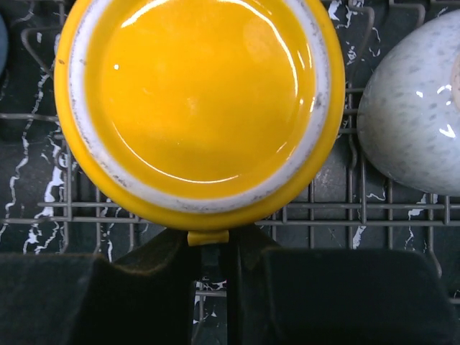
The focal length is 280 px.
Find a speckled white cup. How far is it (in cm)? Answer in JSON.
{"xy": [410, 107], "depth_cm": 13.1}
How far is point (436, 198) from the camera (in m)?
0.208
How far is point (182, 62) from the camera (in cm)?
7.6
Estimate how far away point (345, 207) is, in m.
0.210
